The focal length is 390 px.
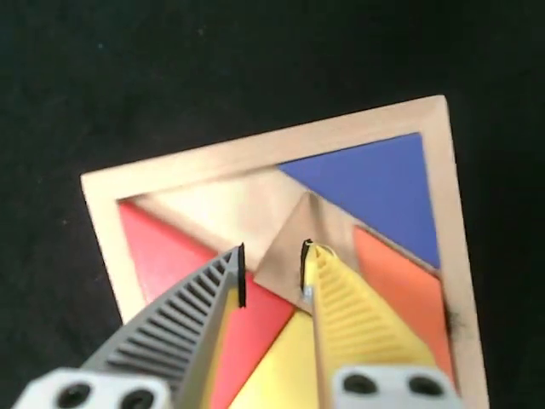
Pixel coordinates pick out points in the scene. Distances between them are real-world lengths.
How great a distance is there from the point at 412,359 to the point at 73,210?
0.115 metres

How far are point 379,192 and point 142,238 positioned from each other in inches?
3.37

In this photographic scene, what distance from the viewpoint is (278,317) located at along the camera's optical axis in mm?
144

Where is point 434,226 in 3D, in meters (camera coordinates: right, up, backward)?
(0.061, -0.010, -0.140)

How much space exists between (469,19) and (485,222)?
7.0cm

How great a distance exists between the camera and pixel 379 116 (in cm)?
13.3

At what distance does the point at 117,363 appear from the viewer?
0.265ft

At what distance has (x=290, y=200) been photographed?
14.0cm

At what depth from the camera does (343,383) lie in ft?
0.244

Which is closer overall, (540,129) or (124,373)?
(124,373)

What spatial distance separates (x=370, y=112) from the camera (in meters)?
0.133

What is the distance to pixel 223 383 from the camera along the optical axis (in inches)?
5.83

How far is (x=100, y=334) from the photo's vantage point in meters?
0.145

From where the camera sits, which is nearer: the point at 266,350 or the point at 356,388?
the point at 356,388

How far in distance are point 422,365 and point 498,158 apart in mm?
88

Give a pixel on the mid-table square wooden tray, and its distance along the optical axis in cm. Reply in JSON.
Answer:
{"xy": [256, 155], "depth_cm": 13.5}

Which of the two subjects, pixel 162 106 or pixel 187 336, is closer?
pixel 187 336

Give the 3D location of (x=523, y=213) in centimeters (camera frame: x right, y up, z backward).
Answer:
(9.3, -0.5, -13.9)
